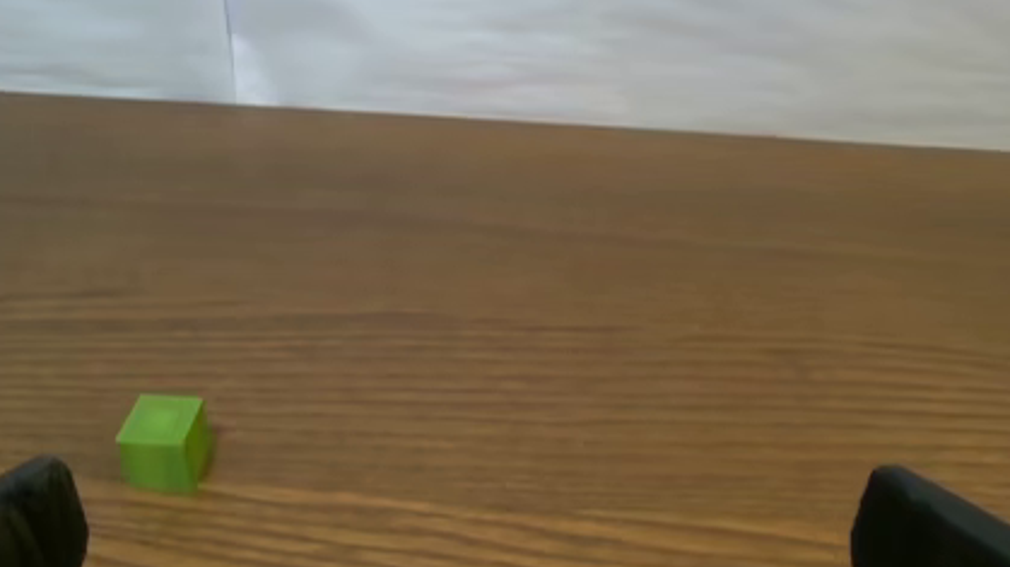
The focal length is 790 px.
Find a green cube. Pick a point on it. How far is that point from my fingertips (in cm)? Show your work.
Where the fingertips would meet: at (466, 507), depth ~ 9.9 cm
Green cube: at (167, 440), depth ~ 30.2 cm
Ahead = object depth - fingertip depth = 30.2 - 9.9 = 20.3 cm
Right of the fingertips ~ -11.4 cm
Down from the fingertips ~ 3.7 cm
Straight-line distance = sqrt(ahead**2 + right**2 + down**2) = sqrt(20.3**2 + (-11.4)**2 + 3.7**2) = 23.6 cm
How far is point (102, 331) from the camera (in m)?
0.400
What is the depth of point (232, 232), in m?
0.487
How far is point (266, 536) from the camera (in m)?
0.297
